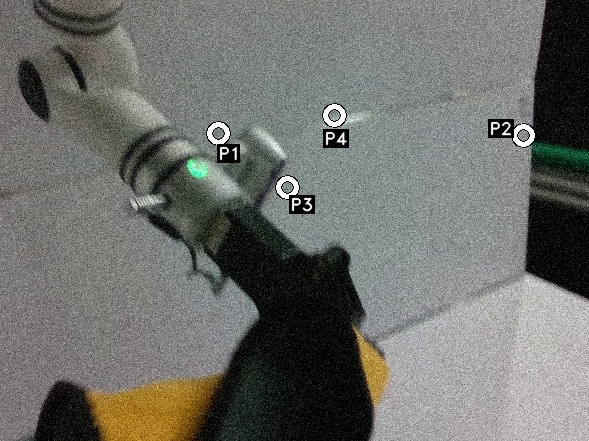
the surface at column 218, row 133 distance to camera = 716mm
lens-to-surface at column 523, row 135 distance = 1011mm
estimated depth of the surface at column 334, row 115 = 796mm
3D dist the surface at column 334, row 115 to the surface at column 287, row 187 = 124mm
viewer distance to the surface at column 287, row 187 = 790mm
